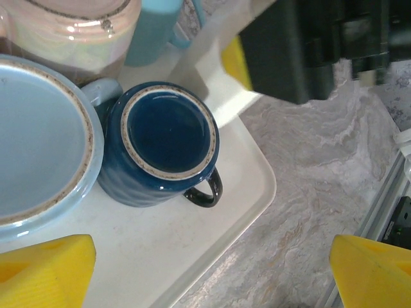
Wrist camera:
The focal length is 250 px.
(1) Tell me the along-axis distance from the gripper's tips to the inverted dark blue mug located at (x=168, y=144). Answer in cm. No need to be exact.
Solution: Approximately 9 cm
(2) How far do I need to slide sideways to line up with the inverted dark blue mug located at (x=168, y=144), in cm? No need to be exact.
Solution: Left by 3 cm
